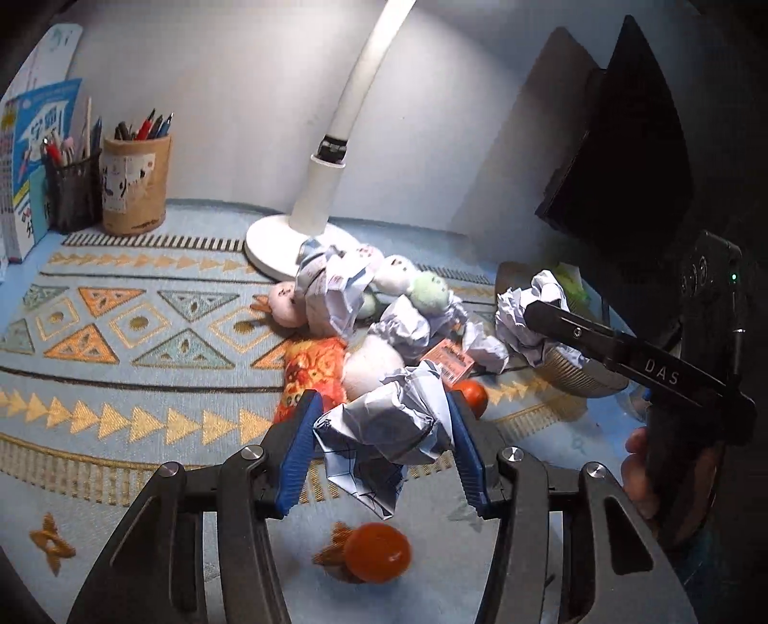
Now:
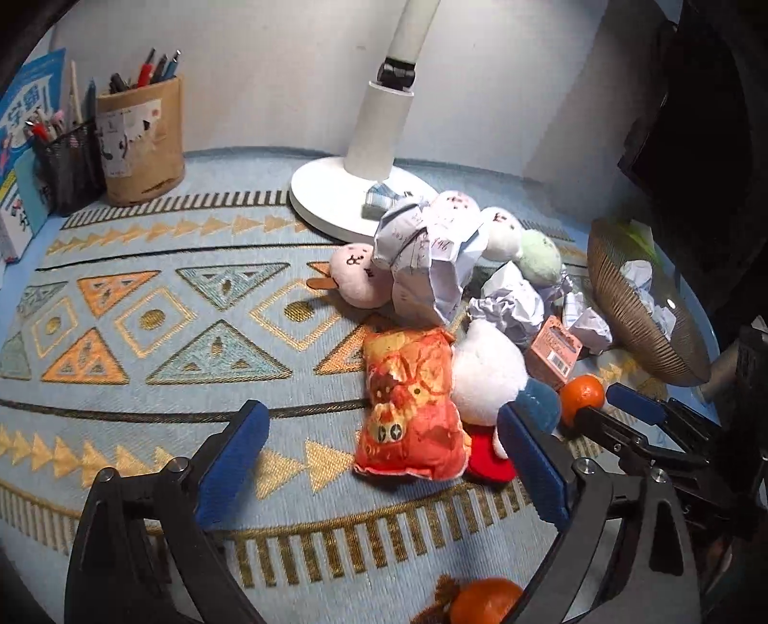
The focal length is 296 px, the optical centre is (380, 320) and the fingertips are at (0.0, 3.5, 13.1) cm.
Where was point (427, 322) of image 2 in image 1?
[328, 335]
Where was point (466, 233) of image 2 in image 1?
[354, 271]
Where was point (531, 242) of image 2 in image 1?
[422, 280]
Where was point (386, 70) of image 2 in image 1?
[324, 146]
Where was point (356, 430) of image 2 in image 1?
[275, 406]
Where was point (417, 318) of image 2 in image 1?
[323, 333]
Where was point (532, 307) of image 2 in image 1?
[414, 326]
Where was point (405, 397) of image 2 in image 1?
[306, 377]
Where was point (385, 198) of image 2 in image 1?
[312, 249]
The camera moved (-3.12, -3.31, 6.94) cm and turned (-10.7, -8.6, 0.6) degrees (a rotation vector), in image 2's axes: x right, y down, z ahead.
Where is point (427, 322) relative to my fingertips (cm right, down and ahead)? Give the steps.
Same point in image 1: (328, 335)
Lens distortion: small
With the camera's turn undone = (328, 335) rotated by (10.7, 8.6, -0.6) degrees = (373, 280)
Shift in x = 373 - 427 = -54 px
Pixels from centre = 373 - 380 = -7 px
Depth = (focal length * move right - pixels from centre * move ahead) / shift = (296 * (-3.12) - (-7) * 6.94) / (-54) = (-923.52 - (-48.58)) / (-54) = -874.94 / (-54) = 16.2 cm
Right of the camera = (x - centre x) * depth / focal length = (427 - 380) * 16.2 / 296 = 2.6 cm
Down from the camera = (y - centre y) * depth / focal length = (322 - 320) * 16.2 / 296 = 0.1 cm
From the fingertips = (right, down, depth) - fingertips = (2.6, 0.1, 16.2) - (0.0, 3.5, 13.1) = (2.6, -3.4, 3.1) cm
Between the fingers? no
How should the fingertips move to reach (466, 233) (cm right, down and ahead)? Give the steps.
Same point in image 1: (354, 271)
Lens distortion: too large to triangulate
Depth by eye ~ 14.0 cm
Right of the camera ~ 4.3 cm
Down from the camera ~ -4.4 cm
From the fingertips = (right, down, depth) - fingertips = (4.3, -4.4, 14.0) - (0.0, 3.5, 13.1) = (4.3, -7.9, 0.9) cm
Between the fingers? no
